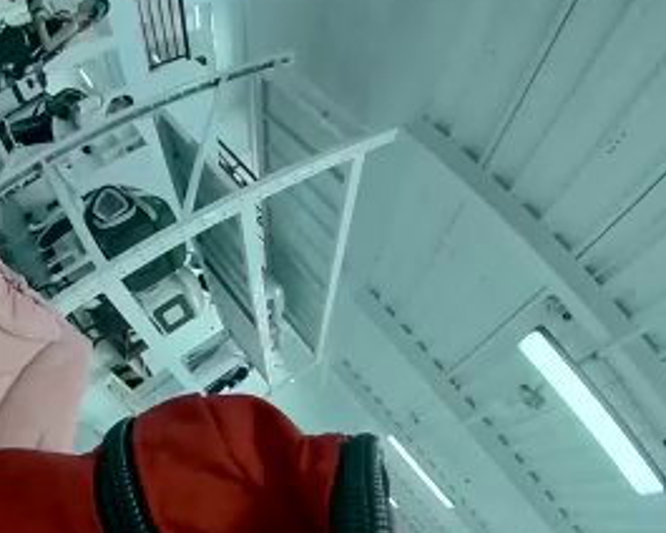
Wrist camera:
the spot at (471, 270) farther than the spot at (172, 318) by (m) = 1.02
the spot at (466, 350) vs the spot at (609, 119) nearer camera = spot at (609, 119)
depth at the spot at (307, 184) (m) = 1.61
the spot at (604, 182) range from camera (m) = 1.52
